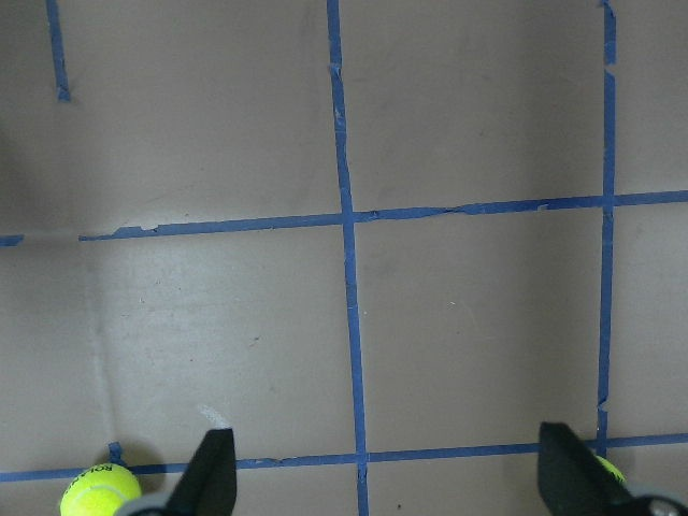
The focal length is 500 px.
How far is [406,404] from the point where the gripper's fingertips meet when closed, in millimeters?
339

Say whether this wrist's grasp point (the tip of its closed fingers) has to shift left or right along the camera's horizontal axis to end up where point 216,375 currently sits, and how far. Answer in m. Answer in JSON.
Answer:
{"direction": "left", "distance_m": 0.140}

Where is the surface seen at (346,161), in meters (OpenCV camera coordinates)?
(-0.003, -0.083, 0.446)

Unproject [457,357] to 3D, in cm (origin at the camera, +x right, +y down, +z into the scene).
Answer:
(10.2, 9.9, 47.6)

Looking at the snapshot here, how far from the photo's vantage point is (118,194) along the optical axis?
17.79 inches

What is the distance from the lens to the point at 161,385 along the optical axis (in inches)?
18.98

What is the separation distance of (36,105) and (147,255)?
0.16m

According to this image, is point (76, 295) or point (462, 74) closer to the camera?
point (462, 74)

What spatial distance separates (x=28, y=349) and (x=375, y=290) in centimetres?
33.9

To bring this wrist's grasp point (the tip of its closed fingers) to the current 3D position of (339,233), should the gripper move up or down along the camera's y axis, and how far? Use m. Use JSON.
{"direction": "up", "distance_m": 0.079}

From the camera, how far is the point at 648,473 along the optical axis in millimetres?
495

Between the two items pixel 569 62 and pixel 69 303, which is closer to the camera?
pixel 569 62

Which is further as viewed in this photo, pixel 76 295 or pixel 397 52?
pixel 76 295

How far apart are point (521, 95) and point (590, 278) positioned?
0.593ft

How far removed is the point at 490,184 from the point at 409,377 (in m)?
0.20

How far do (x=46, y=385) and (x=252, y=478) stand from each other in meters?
0.22

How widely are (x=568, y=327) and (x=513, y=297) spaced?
0.200 ft

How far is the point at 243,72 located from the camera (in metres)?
0.43

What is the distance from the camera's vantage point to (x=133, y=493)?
461mm

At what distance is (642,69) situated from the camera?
0.43m

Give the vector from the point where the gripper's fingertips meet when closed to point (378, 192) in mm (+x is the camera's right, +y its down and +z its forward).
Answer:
(15, -116, 291)

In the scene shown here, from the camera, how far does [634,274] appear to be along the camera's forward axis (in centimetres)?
46.2

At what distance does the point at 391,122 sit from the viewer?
44.1cm

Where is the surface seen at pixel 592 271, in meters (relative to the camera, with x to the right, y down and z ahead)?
(0.225, 0.016, 0.462)

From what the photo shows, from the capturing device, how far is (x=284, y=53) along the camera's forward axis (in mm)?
431
